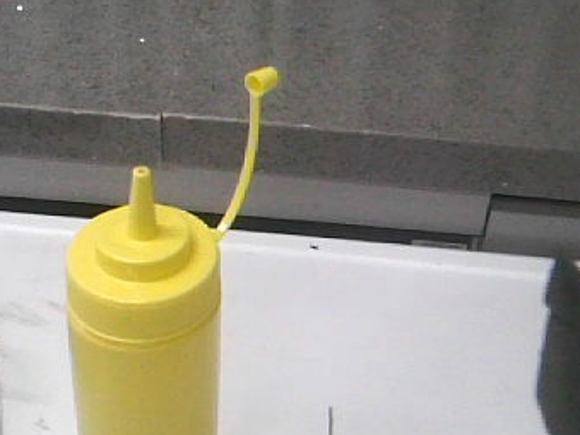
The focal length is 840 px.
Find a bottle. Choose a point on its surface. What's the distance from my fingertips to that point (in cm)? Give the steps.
Where the fingertips would meet: at (266, 355), depth ≈ 11.7 cm
Bottle: at (144, 259), depth ≈ 31.2 cm
Forward = object depth − fingertip depth = 31.2 − 11.7 = 19.5 cm
Right of the fingertips ≈ -4.0 cm
Down from the fingertips ≈ 1.8 cm
Total distance = √(forward² + right² + down²) = √(19.5² + (-4.0)² + 1.8²) = 20.0 cm
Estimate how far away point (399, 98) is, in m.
0.587
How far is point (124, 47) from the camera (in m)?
0.643
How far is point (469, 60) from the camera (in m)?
0.640
